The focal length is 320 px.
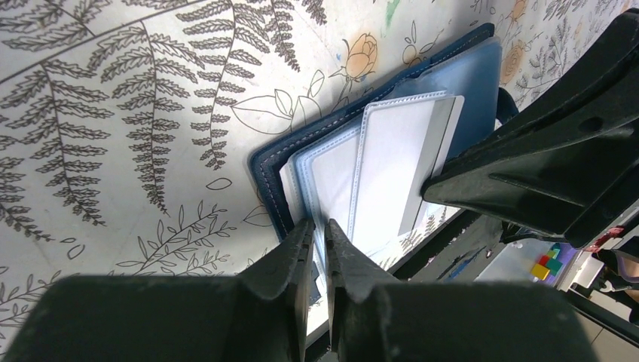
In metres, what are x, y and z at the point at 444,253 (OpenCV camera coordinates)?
(0.114, 0.063, 0.297)

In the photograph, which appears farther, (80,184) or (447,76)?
(447,76)

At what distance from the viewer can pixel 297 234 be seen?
0.392 ft

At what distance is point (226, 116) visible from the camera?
0.351 feet

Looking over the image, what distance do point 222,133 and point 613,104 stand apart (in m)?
0.160

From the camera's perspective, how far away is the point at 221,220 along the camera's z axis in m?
0.123

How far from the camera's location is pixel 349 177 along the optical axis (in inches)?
5.64

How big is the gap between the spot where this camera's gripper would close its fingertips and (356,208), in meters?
0.022

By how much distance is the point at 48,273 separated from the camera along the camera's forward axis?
91 mm

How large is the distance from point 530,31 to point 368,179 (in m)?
0.181

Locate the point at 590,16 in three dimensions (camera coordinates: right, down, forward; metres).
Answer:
(0.242, -0.151, 0.289)

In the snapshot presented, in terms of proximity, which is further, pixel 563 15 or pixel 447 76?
pixel 563 15

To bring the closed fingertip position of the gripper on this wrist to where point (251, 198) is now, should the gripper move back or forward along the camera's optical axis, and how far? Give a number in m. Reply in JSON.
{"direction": "back", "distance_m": 0.022}

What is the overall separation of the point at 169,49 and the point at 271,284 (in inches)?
2.70

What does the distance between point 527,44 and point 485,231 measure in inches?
7.65

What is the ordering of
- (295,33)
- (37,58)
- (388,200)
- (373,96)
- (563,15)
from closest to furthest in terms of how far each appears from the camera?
(37,58) < (295,33) < (373,96) < (388,200) < (563,15)

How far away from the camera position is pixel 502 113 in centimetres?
21.0

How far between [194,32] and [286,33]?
0.031 meters

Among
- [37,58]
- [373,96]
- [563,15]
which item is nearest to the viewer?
[37,58]

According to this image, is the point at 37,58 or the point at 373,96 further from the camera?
the point at 373,96

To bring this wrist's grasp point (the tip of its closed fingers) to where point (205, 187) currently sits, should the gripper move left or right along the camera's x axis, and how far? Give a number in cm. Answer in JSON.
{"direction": "left", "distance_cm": 3.8}

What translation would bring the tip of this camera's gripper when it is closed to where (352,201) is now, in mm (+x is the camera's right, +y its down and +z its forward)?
(17, -11, 3)

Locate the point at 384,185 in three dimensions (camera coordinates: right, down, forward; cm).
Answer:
(3.1, 0.0, 15.9)

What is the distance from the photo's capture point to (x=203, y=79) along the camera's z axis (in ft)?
0.318

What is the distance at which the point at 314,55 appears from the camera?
0.119m

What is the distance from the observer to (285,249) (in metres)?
0.103

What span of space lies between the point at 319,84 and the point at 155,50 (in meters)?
0.059
